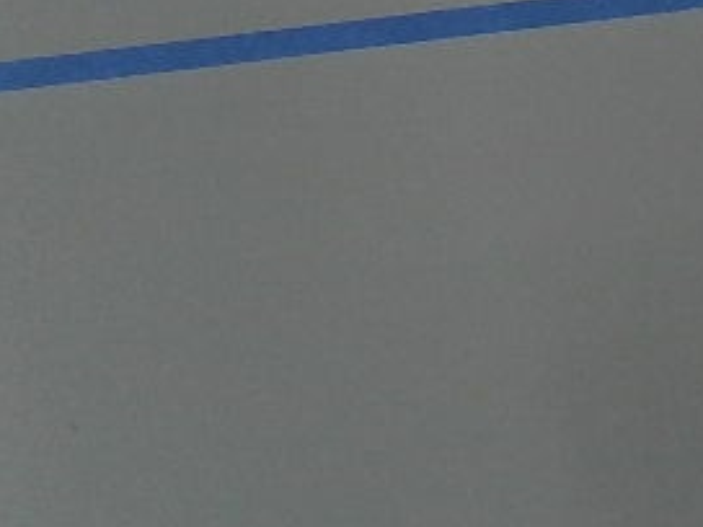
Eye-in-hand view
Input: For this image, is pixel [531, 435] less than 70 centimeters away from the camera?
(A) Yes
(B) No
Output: A
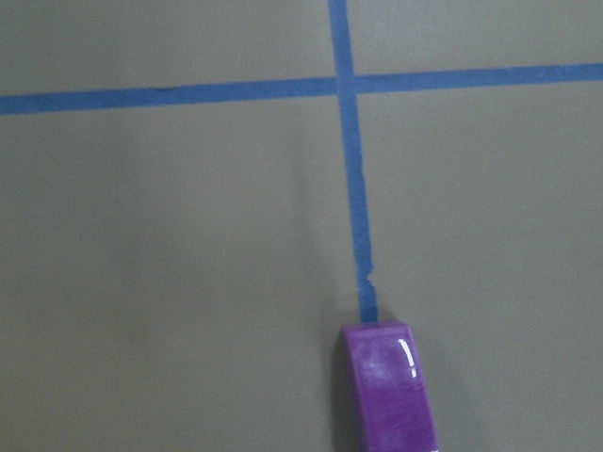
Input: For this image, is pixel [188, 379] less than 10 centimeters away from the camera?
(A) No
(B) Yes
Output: A
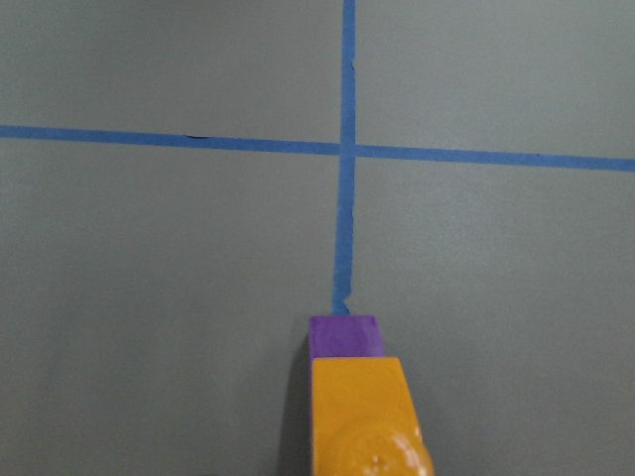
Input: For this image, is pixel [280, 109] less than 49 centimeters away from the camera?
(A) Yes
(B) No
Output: A
